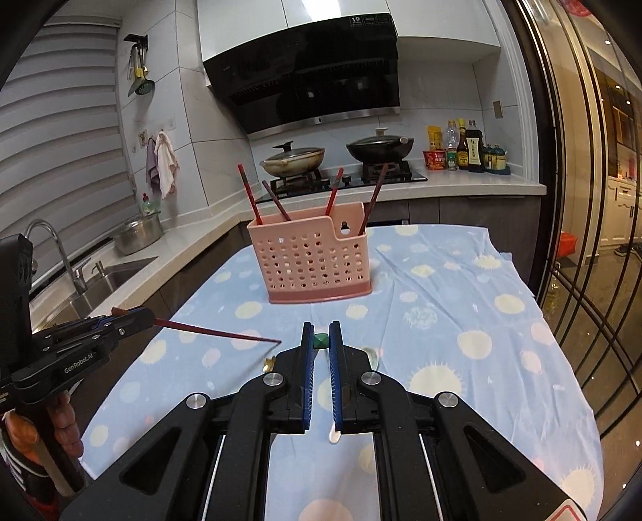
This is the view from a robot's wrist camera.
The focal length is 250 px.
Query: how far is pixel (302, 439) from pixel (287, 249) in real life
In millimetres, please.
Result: Roughly 268 millimetres in a straight line.
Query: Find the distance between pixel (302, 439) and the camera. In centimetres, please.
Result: It's roughly 20.8 centimetres from the lens.
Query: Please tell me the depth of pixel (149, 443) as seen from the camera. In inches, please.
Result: I'd estimate 1.7 inches.
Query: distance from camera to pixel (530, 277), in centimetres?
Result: That's 89.2 centimetres.
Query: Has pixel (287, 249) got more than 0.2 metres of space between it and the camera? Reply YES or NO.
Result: YES
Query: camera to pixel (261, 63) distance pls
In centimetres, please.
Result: Somewhere near 81.9 centimetres.
